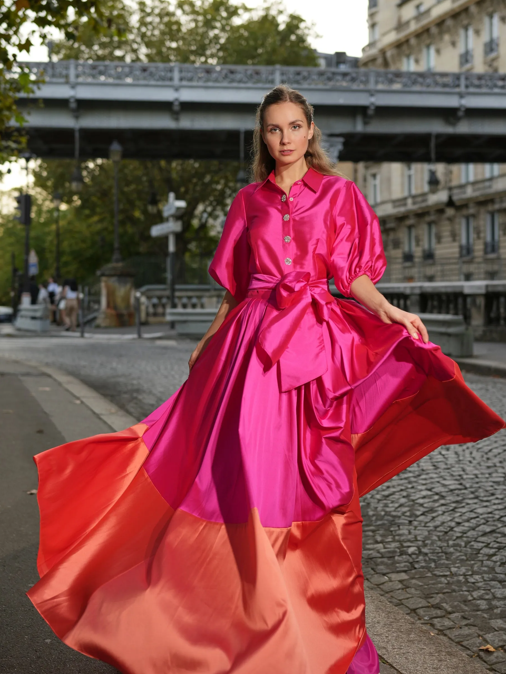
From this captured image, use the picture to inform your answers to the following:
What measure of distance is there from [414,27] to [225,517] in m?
56.0

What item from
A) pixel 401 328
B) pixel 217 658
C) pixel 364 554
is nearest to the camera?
pixel 217 658

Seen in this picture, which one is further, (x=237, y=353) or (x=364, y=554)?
(x=364, y=554)

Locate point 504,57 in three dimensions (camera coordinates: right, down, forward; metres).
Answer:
(13.42, -14.90, 45.55)

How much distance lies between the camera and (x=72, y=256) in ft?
152

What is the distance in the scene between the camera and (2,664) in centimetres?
273

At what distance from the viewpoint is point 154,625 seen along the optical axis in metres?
2.23

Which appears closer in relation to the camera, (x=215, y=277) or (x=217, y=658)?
(x=217, y=658)

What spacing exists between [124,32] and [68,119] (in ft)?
66.3

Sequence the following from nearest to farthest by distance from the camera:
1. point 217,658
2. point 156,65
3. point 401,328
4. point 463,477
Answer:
1. point 217,658
2. point 401,328
3. point 463,477
4. point 156,65

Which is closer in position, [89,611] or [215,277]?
[89,611]

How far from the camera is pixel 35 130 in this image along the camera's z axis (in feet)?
96.0

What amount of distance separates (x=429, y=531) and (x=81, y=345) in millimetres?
15857

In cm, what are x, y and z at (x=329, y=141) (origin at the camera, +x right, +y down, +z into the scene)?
(261, -671, 2938)

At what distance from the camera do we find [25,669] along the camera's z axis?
269 centimetres

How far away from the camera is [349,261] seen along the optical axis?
2.71m

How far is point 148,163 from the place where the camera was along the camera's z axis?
39920mm

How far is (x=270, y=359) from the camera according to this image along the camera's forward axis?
8.02 ft

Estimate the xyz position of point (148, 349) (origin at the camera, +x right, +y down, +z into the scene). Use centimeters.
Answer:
(-208, 25, 1727)

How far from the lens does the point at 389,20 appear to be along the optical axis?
58.8 metres

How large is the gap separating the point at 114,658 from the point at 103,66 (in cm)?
2763

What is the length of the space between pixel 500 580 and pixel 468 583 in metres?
0.14

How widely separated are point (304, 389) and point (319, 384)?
5 centimetres
